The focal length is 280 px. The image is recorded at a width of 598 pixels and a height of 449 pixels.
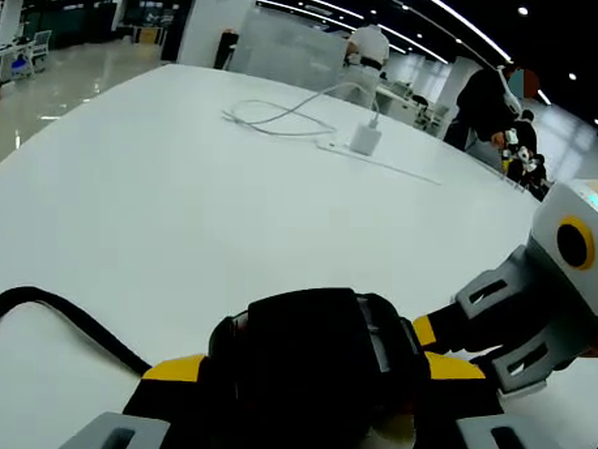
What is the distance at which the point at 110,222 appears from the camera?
18.9 cm

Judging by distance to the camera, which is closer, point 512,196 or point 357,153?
point 357,153

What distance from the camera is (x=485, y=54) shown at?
369.1cm

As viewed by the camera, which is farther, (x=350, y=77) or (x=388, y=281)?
(x=350, y=77)

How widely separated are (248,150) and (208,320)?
259 millimetres

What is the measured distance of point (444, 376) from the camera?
0.08 metres

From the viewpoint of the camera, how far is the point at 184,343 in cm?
13.9

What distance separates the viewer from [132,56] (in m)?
3.31

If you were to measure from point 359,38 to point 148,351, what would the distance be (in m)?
2.71

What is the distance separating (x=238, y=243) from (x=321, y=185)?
0.16 meters

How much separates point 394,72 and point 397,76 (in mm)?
126

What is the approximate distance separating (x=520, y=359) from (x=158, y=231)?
0.27 meters

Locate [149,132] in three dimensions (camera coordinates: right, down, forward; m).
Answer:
(-0.209, -0.127, 0.329)

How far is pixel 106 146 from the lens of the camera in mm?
274

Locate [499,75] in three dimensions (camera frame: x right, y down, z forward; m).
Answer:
(1.046, -0.819, 1.023)

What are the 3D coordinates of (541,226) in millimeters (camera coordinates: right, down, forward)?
(135, 0, 110)

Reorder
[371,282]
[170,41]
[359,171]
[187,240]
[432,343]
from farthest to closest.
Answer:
[170,41] > [359,171] > [371,282] > [187,240] > [432,343]

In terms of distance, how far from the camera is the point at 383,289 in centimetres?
22.5

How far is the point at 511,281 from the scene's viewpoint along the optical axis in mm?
129

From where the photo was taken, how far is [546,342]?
9.7 centimetres

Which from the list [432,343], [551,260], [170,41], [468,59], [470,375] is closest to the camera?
[470,375]

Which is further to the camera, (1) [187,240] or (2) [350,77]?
(2) [350,77]

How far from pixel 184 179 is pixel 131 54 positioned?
5.07 m
